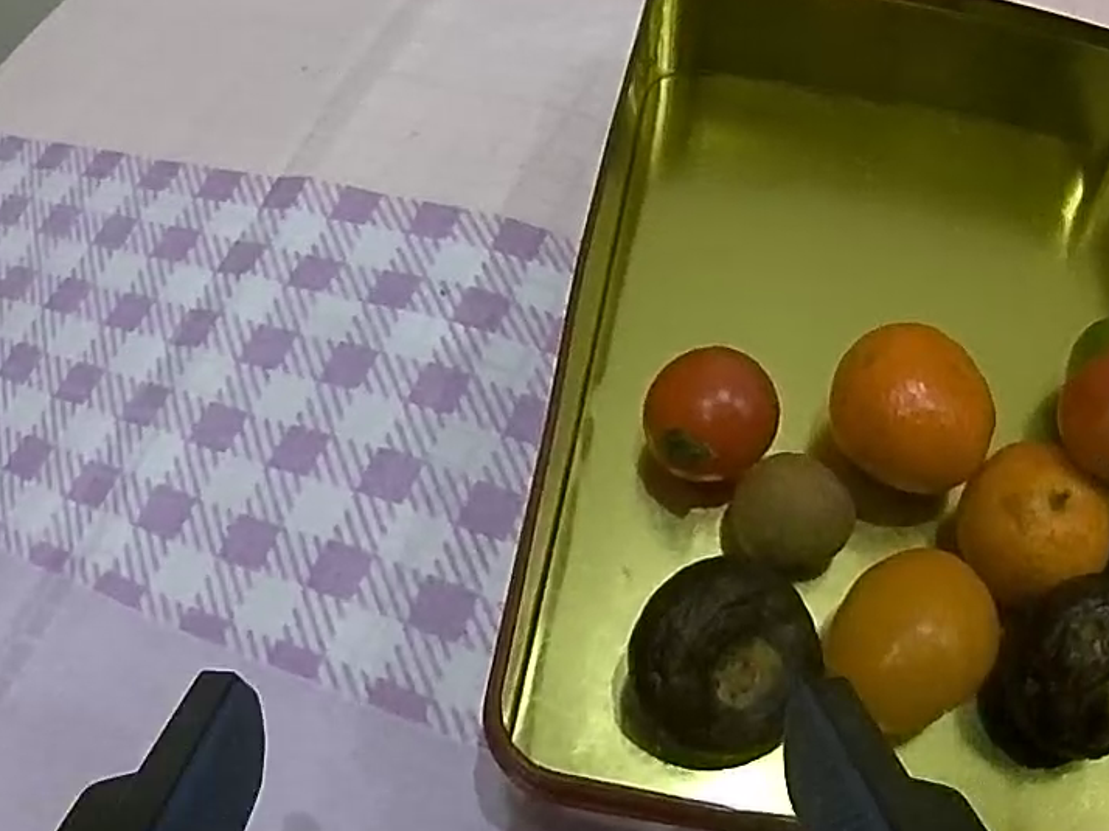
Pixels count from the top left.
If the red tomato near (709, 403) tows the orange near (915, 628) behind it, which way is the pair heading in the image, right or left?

Left.

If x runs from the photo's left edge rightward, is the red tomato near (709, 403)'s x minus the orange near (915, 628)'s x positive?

No.

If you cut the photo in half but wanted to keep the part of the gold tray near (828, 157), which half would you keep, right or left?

Right.

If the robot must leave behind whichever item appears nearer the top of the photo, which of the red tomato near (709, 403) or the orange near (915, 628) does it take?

The orange.

